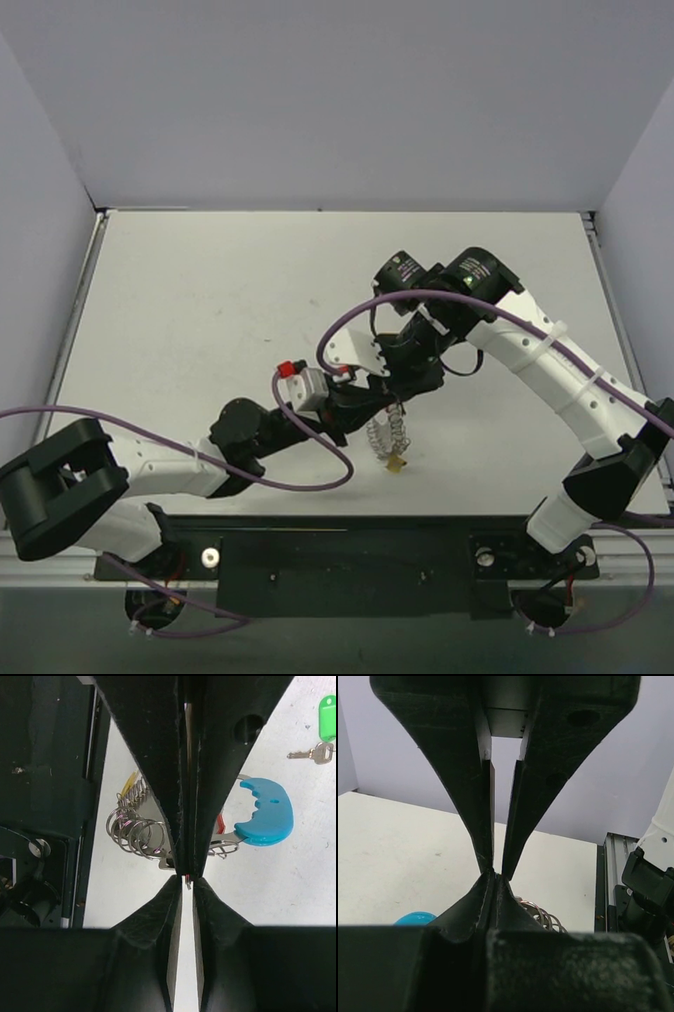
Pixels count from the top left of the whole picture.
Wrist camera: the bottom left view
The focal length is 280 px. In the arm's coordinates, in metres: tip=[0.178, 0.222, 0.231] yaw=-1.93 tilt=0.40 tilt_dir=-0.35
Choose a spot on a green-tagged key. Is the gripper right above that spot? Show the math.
Green-tagged key: at (317, 752)
Where the gripper would land: (190, 780)
Offset right in the image ≈ 0.153 m
Offset up in the image ≈ 0.036 m
Image right, in the arm's axes = (cos(yaw), sin(yaw)) = (cos(-1.93), sin(-1.93)) = (-0.352, -0.936)
Image up, in the arm's axes = (-sin(yaw), cos(yaw)) = (0.936, -0.352)
Move = offset right · image right + offset up · image up = 0.153 · (-0.352, -0.936) + 0.036 · (0.936, -0.352) = (-0.020, -0.156) m
Target = tip + move = (0.178, 0.222) + (-0.020, -0.156) = (0.158, 0.066) m
Distance to move = √((-0.020)² + (-0.156)²) = 0.157 m
Lined up (within 0.02 m)? 0.157 ≥ 0.02, so no
